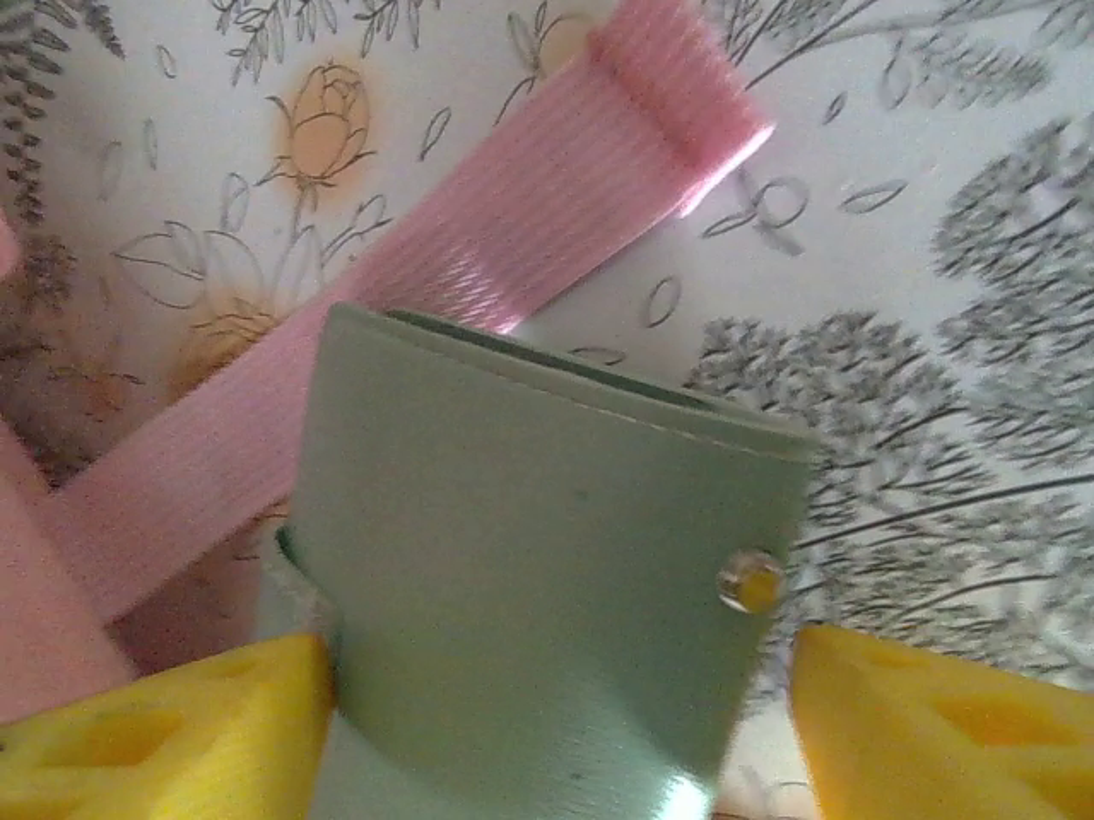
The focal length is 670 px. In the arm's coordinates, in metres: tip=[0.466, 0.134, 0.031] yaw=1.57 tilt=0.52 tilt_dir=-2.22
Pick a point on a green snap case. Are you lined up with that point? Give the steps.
Green snap case: pixel (547, 513)
Going straight down, the gripper lands at: (560, 663)
Gap right in the image ≈ 0.007 m
Gap up in the image ≈ 0.027 m
Image right, in the arm's axes = (cos(yaw), sin(yaw)) = (cos(1.57), sin(1.57)) = (0.001, 1.000)
Image up, in the arm's axes = (-sin(yaw), cos(yaw)) = (-1.000, 0.001)
Move = gap right · image right + gap up · image up = 0.007 · (0.001, 1.000) + 0.027 · (-1.000, 0.001) = (-0.027, 0.007) m
Goal = tip + move = (0.466, 0.134) + (-0.027, 0.007) = (0.439, 0.141) m
Distance to move = √((-0.027)² + 0.007²) = 0.028 m
Lined up (within 0.02 m)? 0.028 ≥ 0.02, so no
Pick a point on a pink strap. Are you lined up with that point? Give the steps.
Pink strap: pixel (494, 257)
Going straight down, the gripper lands at: (560, 663)
Gap right in the image ≈ -0.014 m
Gap up in the image ≈ 0.057 m
Image right, in the arm's axes = (cos(yaw), sin(yaw)) = (cos(1.57), sin(1.57)) = (0.001, 1.000)
Image up, in the arm's axes = (-sin(yaw), cos(yaw)) = (-1.000, 0.001)
Move = gap right · image right + gap up · image up = -0.014 · (0.001, 1.000) + 0.057 · (-1.000, 0.001) = (-0.057, -0.014) m
Goal = tip + move = (0.466, 0.134) + (-0.057, -0.014) = (0.409, 0.120) m
Distance to move = √((-0.057)² + (-0.014)²) = 0.059 m
Lined up (within 0.02 m)? 0.059 ≥ 0.02, so no
